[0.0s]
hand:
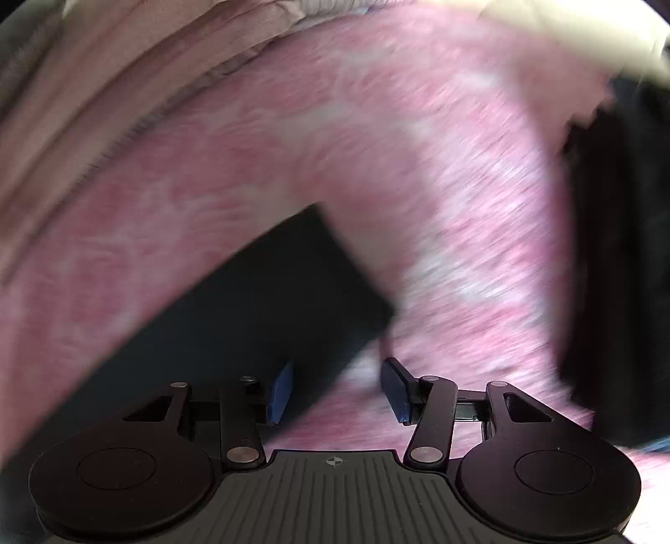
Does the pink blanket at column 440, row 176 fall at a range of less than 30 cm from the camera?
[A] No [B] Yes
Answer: B
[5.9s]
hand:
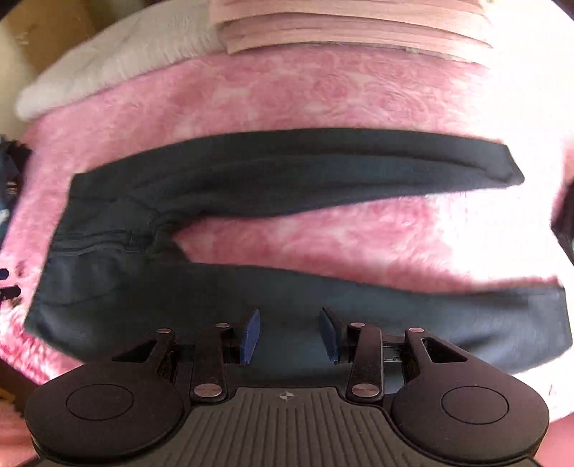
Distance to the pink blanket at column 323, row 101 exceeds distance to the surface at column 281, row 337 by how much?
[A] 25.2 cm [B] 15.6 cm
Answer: B
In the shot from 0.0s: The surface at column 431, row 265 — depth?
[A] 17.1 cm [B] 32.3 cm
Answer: A
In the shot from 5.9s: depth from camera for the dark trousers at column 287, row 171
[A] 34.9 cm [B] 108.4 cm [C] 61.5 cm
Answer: A
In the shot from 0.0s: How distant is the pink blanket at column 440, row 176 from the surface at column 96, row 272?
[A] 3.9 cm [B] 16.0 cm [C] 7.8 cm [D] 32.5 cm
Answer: D
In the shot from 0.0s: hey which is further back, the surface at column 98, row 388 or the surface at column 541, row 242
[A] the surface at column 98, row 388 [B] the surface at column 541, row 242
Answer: A
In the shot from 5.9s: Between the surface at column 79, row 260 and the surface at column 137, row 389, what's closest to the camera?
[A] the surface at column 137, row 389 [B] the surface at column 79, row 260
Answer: A
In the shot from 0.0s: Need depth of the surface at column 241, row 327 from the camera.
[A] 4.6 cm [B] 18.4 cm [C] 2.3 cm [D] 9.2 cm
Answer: B
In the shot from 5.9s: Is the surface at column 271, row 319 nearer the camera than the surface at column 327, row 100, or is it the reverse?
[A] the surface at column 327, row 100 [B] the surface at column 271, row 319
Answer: B
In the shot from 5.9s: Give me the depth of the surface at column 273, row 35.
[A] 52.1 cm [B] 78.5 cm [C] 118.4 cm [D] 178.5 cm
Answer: A
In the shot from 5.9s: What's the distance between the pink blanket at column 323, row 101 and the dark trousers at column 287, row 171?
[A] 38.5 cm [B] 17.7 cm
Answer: B
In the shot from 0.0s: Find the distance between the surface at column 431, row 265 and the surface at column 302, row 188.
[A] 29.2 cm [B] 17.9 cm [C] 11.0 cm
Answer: C
